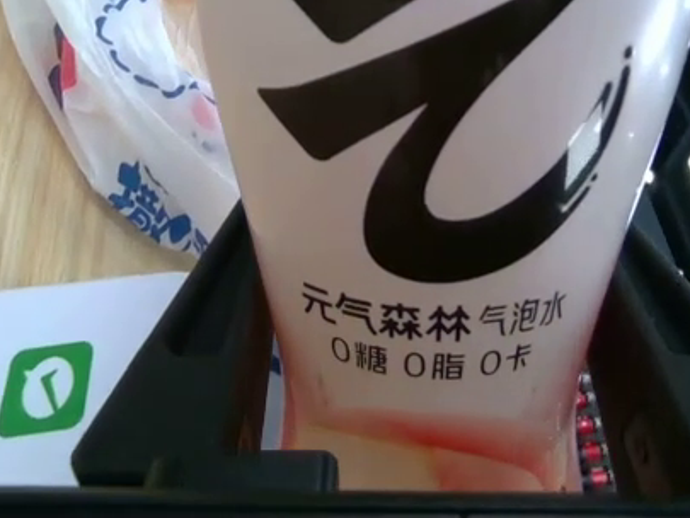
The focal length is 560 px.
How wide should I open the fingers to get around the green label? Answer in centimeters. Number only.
2

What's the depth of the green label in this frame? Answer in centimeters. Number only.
12

